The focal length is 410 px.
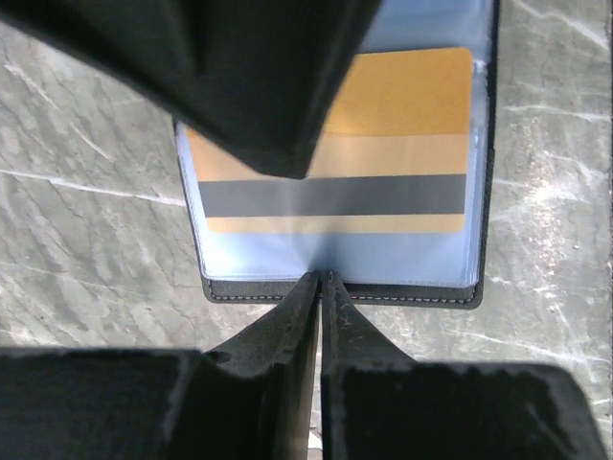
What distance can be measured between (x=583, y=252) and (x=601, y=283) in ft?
0.046

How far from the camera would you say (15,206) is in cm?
17.0

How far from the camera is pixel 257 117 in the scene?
0.078m

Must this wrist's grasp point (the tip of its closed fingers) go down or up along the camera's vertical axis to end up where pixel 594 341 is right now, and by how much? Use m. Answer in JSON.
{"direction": "down", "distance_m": 0.023}

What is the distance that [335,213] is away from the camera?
135 mm

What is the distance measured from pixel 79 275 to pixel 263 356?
13.1 cm

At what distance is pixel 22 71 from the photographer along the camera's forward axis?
15.1cm

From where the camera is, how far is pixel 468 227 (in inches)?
5.09

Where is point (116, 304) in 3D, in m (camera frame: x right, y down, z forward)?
(-0.078, 0.031, 0.177)

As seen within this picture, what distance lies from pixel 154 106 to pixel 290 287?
0.079m

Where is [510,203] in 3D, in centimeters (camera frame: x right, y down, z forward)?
(6.9, -0.9, 13.5)

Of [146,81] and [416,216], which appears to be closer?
[146,81]

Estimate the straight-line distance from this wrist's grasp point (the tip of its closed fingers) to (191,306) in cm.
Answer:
5.8

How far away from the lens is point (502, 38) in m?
0.120

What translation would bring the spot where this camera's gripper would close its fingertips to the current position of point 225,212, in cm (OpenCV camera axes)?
(-3.3, -2.4, -0.5)

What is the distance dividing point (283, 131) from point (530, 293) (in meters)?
0.114

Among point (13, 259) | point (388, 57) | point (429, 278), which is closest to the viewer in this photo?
point (388, 57)

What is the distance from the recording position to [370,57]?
4.45 inches

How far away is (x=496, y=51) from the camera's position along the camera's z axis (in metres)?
0.115

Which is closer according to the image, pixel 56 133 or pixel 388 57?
pixel 388 57

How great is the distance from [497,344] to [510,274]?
0.030 meters

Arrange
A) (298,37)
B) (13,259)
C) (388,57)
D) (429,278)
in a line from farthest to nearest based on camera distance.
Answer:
(13,259), (429,278), (388,57), (298,37)

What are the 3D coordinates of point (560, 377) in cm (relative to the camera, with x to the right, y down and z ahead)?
(2.0, 1.2, 3.1)

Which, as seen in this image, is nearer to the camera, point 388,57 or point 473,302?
point 388,57

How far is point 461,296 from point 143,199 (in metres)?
0.122

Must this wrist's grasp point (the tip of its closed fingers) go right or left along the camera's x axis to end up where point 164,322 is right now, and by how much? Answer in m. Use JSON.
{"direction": "left", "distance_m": 0.064}

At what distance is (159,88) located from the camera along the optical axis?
0.072m
